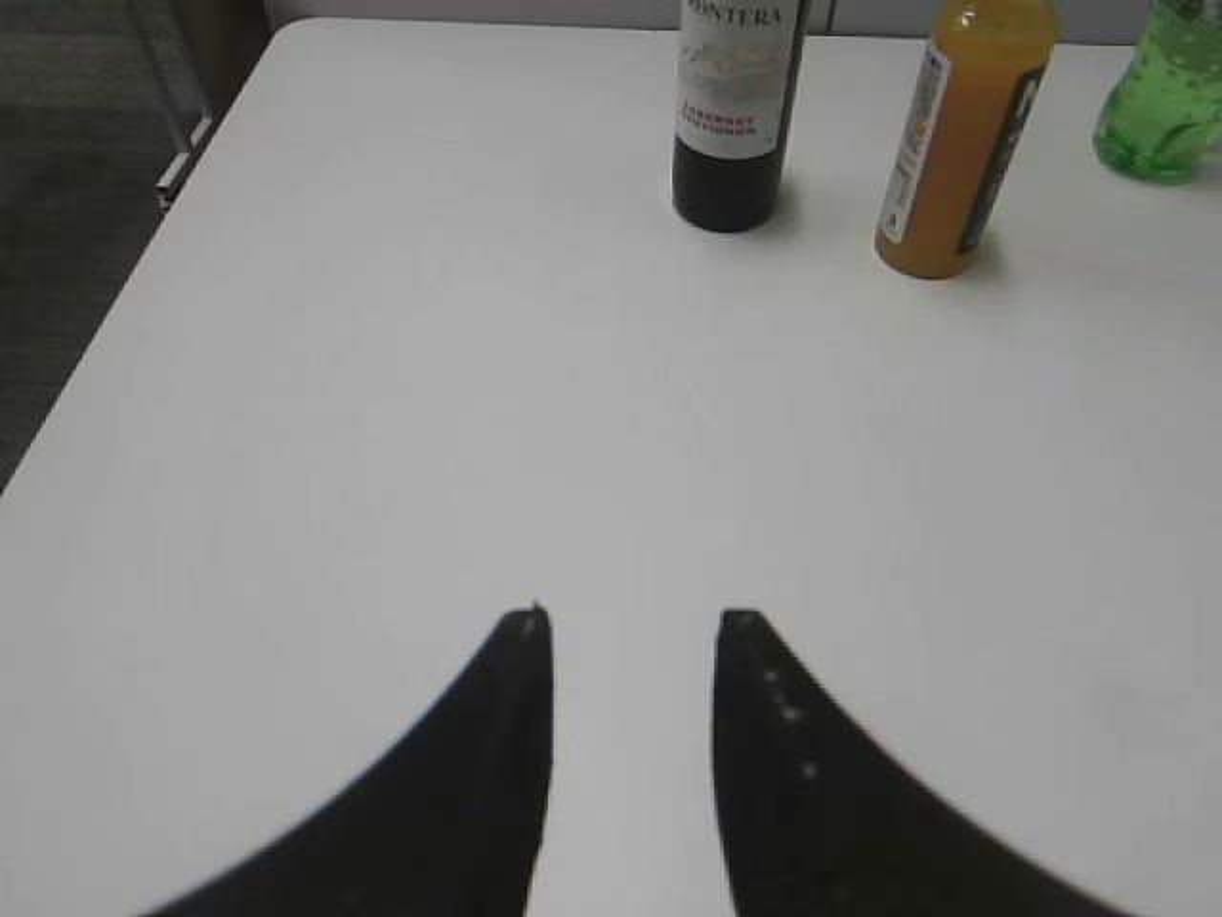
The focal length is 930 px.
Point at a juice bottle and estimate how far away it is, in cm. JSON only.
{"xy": [990, 46], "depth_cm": 38.2}
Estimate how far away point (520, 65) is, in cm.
61.6
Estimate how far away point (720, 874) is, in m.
0.296
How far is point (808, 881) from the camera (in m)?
0.069
